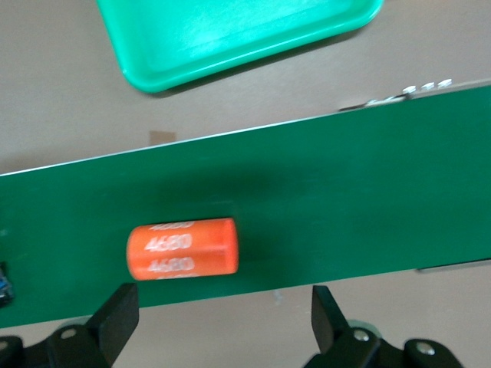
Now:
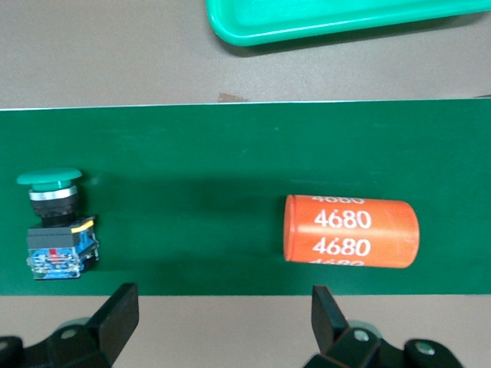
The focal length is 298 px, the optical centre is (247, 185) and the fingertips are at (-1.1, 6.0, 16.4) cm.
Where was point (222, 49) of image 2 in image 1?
[144, 94]
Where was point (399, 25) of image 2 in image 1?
[286, 51]
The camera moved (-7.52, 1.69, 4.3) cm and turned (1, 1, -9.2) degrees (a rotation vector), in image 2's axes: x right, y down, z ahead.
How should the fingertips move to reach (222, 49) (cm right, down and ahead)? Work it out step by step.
In image 1: (144, 94)
Lens distortion: small
Corrected for the turn = (144, 94) rotated by (-1, -1, 9.2) degrees = (154, 83)
Disparity in x = 154 − 222 = -68 px
Pixels from centre = 154 − 247 = -93 px
Depth = (focal length × move right − pixels from centre × move ahead) ÷ disparity = (298 × (-7.52) − (-93) × 4.3) ÷ (-68) = (-2240.96 − (-399.9)) ÷ (-68) = -1841.06 ÷ (-68) = 27.1 cm
Right of the camera = (x − centre x) × depth ÷ focal length = (222 − 247) × 27.1 ÷ 298 = -2.3 cm
Down from the camera = (y − centre y) × depth ÷ focal length = (49 − 185) × 27.1 ÷ 298 = -12.4 cm
From the fingertips = (right, down, depth) − fingertips = (-2.3, -12.4, 27.1) − (-1.1, 6.0, 16.4) = (-1.2, -18.4, 10.7) cm
Between the fingers? no
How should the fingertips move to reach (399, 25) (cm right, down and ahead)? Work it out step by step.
In image 1: (286, 51)
Lens distortion: small
Corrected for the turn = (286, 51) rotated by (-1, -1, 9.2) degrees = (301, 65)
Disparity in x = 301 − 399 = -98 px
Pixels from centre = 301 − 247 = 54 px
Depth = (focal length × move right − pixels from centre × move ahead) ÷ disparity = (298 × (-7.52) − 54 × 4.3) ÷ (-98) = (-2240.96 − 232.2) ÷ (-98) = -2473.16 ÷ (-98) = 25.2 cm
Right of the camera ≈ 13.0 cm
Down from the camera ≈ -13.7 cm
From the fingertips = (right, down, depth) − fingertips = (13.0, -13.7, 25.2) − (-1.1, 6.0, 16.4) = (14.1, -19.7, 8.8) cm
Between the fingers? no
